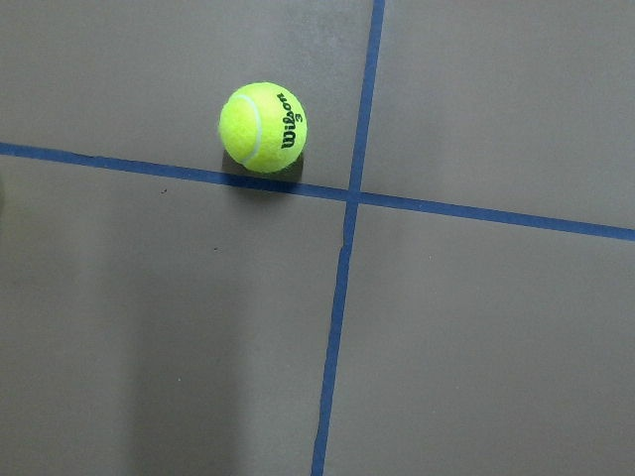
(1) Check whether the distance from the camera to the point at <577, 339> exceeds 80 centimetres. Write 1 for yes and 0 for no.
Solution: 0
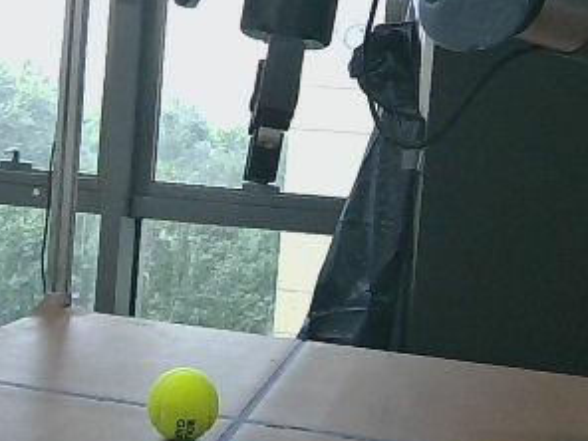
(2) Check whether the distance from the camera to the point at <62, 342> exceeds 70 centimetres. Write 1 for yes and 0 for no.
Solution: 1
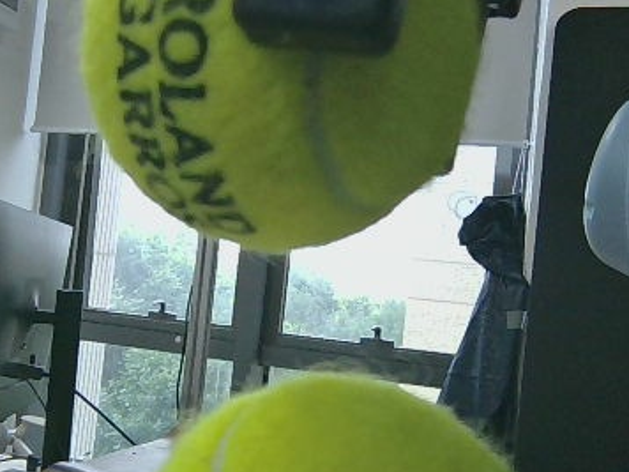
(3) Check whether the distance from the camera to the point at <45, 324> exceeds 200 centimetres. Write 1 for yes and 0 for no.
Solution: 0
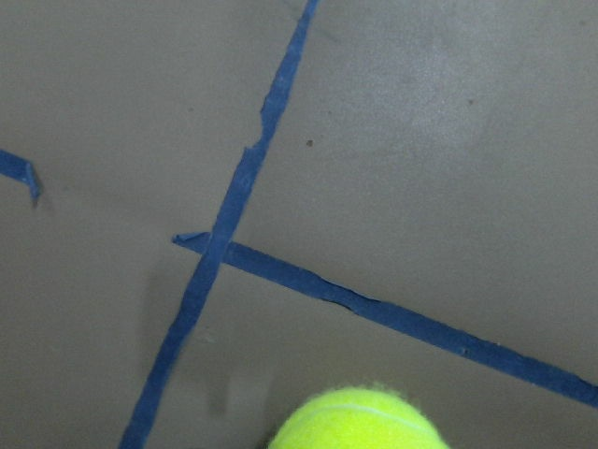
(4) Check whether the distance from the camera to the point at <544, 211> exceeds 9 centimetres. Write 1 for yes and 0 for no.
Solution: 1
